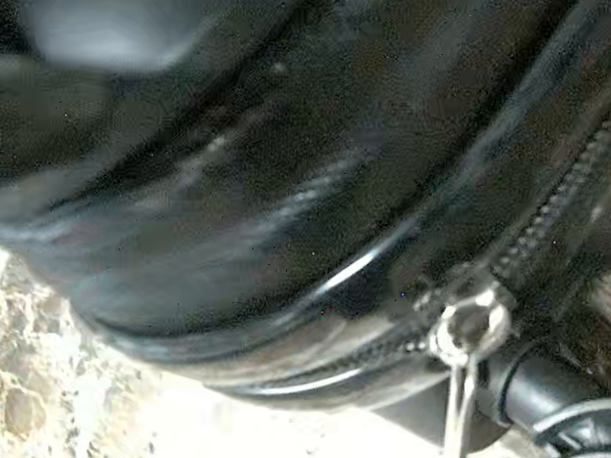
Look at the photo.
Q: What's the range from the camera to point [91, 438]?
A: 293mm
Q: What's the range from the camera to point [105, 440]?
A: 288mm
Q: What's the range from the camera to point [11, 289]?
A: 385mm
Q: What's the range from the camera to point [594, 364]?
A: 172mm
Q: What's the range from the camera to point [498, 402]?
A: 144mm
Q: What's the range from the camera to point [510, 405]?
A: 143mm
